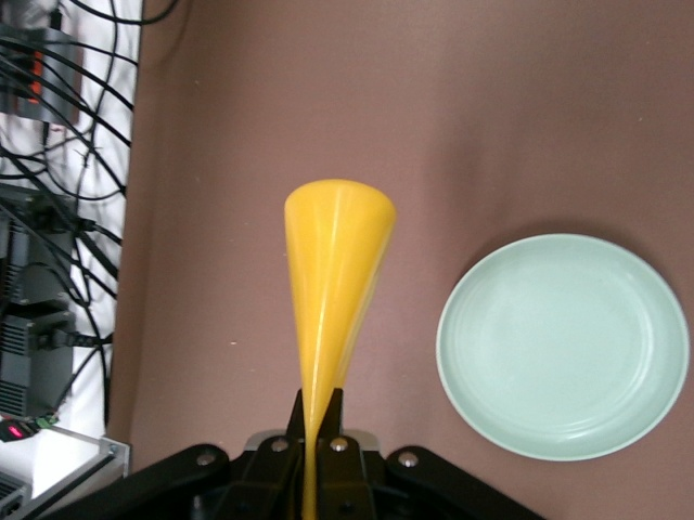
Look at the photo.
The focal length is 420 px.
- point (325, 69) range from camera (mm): 397
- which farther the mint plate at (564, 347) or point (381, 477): mint plate at (564, 347)
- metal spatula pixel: not visible
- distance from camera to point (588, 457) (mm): 358
